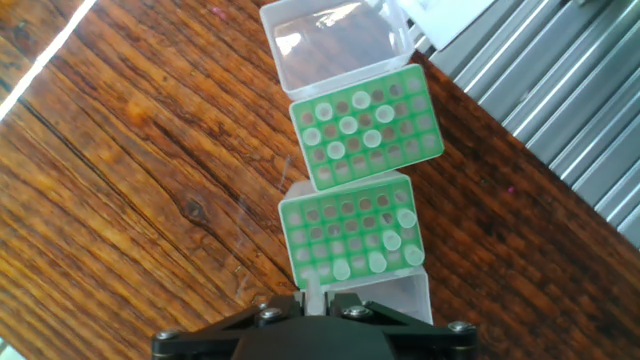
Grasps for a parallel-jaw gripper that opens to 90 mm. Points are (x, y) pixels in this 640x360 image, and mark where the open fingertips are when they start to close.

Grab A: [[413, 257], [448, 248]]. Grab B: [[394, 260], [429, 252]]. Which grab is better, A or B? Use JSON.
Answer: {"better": "B", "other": "finger_hits_object"}

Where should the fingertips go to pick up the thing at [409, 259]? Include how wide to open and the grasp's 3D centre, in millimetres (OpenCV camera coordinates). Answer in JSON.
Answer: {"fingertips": [[392, 258], [430, 250]], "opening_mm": 36, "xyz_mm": [83, 74, 423]}

